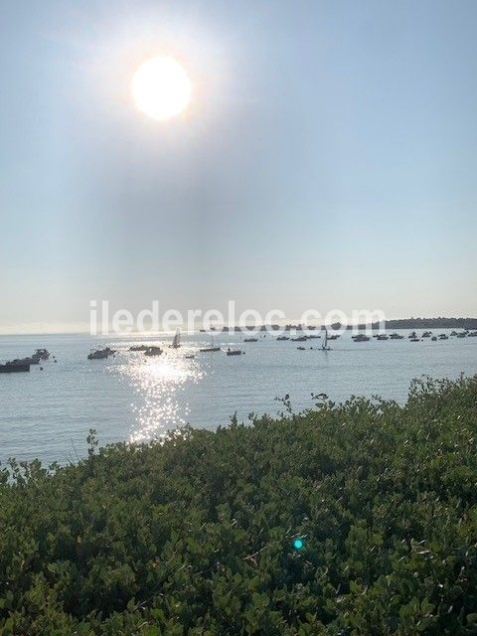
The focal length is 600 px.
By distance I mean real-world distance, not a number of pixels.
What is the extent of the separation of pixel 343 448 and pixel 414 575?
3.26m

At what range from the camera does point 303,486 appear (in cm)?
621

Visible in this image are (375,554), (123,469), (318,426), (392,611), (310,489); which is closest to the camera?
(392,611)

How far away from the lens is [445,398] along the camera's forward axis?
12.2 meters

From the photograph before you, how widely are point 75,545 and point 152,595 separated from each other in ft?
3.32

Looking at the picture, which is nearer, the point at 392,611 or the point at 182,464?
the point at 392,611

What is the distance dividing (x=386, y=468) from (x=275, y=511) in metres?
1.74

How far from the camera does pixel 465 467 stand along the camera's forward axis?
20.7 feet

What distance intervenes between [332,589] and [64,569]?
2.09 m

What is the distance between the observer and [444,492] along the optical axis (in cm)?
635

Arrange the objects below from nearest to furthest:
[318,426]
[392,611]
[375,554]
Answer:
[392,611], [375,554], [318,426]

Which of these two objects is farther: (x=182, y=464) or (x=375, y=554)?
(x=182, y=464)

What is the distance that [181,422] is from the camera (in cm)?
3941

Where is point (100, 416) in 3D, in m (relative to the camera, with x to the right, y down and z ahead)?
(-9.39, 6.75, 41.19)

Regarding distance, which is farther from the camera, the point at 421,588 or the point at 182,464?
the point at 182,464

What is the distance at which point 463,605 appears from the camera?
4379 millimetres

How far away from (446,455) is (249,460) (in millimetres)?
2279

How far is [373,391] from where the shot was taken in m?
46.3

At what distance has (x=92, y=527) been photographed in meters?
5.42

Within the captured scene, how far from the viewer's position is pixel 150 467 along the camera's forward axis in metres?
7.42

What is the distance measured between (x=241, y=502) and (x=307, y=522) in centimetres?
72

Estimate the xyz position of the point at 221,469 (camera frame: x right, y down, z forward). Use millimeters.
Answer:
(-199, 1735, 6910)

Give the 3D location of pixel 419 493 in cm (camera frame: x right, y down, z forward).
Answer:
(177, 171, 588)
